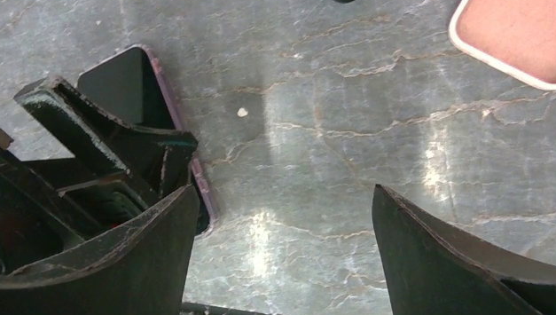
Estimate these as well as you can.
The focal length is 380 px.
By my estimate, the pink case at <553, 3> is 20.7 cm from the camera.
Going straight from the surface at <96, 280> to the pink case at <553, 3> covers 25.7 cm.
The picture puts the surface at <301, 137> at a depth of 26.2 cm.
